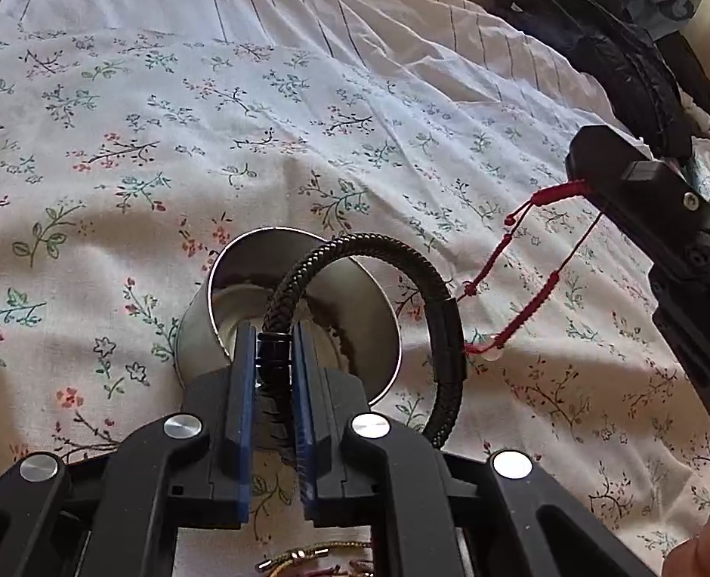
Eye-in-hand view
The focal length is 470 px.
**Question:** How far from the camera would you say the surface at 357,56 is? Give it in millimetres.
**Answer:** Around 560mm.

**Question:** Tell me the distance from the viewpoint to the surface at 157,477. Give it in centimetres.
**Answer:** Around 6.8cm.

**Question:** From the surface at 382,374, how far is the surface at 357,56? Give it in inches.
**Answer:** Around 19.0in.

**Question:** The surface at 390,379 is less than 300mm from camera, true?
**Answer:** Yes.

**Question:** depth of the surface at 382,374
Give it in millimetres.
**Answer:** Around 222mm.

